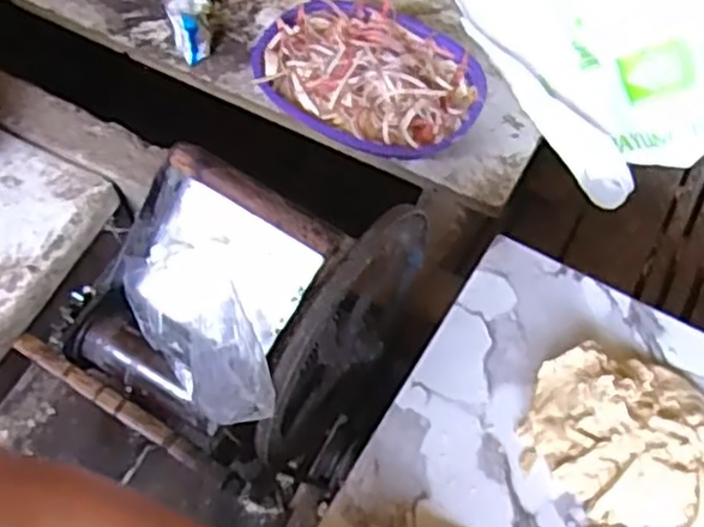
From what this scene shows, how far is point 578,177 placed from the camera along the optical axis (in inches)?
40.06

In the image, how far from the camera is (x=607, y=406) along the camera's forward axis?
0.626 metres

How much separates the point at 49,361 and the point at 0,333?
12.50 inches

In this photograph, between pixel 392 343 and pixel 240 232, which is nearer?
pixel 240 232

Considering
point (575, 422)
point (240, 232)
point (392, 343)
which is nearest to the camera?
point (575, 422)

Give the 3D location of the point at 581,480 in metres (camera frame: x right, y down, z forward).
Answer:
(0.185, 0.176, 0.620)

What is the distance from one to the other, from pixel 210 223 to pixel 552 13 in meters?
0.591

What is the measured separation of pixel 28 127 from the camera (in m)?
1.089

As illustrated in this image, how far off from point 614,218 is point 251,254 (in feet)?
2.291

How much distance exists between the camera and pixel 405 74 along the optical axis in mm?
974

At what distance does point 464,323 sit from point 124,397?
0.999 feet

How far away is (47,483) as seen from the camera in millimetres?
376

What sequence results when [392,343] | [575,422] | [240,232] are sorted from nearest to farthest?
1. [575,422]
2. [240,232]
3. [392,343]

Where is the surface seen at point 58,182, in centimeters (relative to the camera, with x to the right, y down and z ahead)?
(-38.1, -10.3, 105.8)

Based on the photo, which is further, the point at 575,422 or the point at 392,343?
the point at 392,343

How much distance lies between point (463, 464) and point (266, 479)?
0.277 m

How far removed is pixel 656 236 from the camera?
1.189 metres

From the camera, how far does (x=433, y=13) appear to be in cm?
117.4

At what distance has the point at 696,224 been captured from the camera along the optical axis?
120.1 centimetres

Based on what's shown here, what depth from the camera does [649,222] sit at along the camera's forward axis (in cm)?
119.6

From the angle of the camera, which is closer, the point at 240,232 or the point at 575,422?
the point at 575,422

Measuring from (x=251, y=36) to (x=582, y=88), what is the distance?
0.467 meters

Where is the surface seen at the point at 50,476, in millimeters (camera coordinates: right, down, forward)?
(-144, 103, 382)
